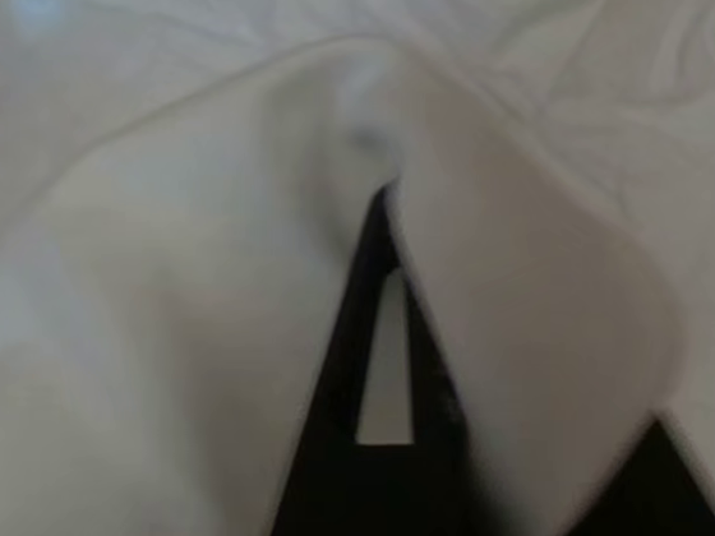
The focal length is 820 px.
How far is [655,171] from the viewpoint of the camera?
41.0 centimetres

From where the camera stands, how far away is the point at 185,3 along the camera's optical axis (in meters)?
0.60

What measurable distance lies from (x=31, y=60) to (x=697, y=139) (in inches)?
24.79

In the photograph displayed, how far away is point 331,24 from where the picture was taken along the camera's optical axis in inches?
19.38

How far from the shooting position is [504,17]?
0.40m

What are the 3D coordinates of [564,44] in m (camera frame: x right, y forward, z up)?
(0.102, 0.400, 0.110)

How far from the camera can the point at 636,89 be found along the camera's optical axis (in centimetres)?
41.1

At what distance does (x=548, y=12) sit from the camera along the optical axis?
39.6 centimetres

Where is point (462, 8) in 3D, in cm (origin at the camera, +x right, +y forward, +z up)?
(5.3, 41.3, 13.2)

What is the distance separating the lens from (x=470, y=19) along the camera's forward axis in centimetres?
41.1

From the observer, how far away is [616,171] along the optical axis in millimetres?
414

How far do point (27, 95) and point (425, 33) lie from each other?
1.588ft

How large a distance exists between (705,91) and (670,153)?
39 millimetres

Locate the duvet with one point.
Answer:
(515, 304)
